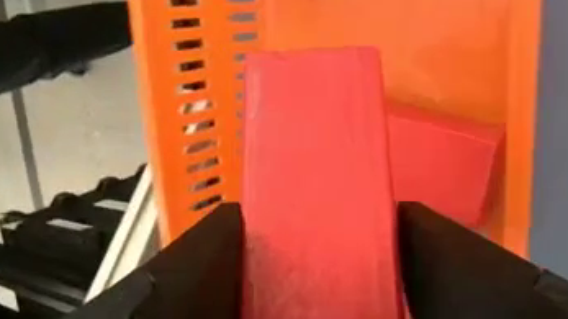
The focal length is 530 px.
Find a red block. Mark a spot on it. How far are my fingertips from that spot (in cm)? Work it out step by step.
Where the fingertips would meet: pixel (318, 223), depth ≈ 10.9 cm
Red block: pixel (321, 267), depth ≈ 9.1 cm
Ahead = object depth − fingertip depth = 9.1 − 10.9 = -1.8 cm
Right of the fingertips ≈ -0.1 cm
Down from the fingertips ≈ 0.4 cm
Distance = √(ahead² + right² + down²) = √((-1.8)² + (-0.1)² + 0.4²) = 1.8 cm
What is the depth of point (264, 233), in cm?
9.4
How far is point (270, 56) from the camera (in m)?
0.107
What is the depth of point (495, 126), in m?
0.154
